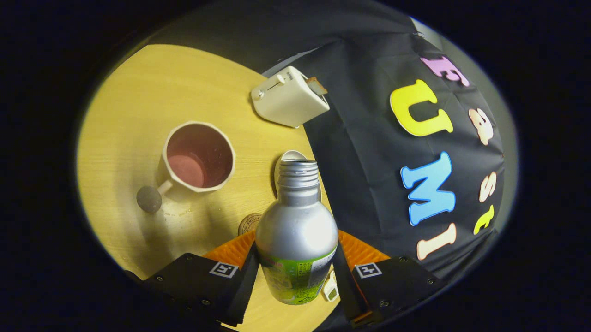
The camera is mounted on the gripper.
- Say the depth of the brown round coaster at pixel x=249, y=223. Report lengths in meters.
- approx. 0.243 meters
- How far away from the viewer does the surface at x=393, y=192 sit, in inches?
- approx. 23.8 inches
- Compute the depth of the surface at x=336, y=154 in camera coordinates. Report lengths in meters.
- approx. 0.705 meters
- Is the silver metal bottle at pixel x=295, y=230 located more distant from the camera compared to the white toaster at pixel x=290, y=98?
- no
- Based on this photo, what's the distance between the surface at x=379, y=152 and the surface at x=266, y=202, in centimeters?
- approx. 56.3 centimeters
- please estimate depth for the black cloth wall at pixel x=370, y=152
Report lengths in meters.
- approx. 0.636 meters
